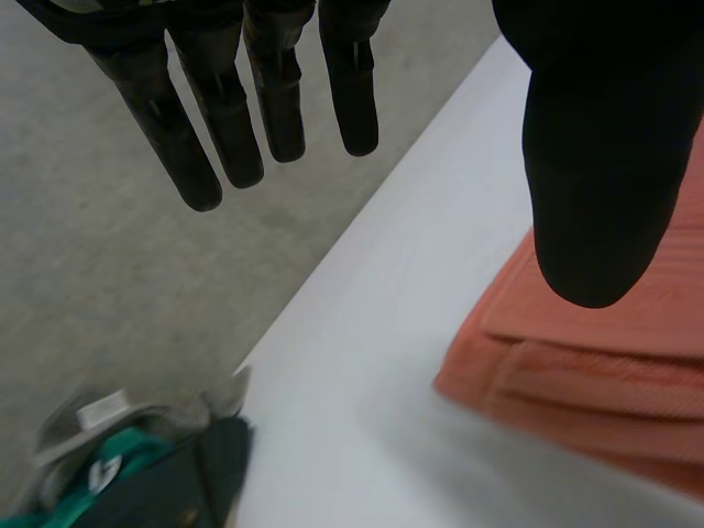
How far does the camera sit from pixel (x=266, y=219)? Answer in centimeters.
69.5cm

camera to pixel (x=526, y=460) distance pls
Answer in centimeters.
21.8cm

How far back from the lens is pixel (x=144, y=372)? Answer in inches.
24.7in

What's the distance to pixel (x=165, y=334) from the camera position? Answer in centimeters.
63.7cm

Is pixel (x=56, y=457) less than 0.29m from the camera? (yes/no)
no

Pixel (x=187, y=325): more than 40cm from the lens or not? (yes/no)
yes

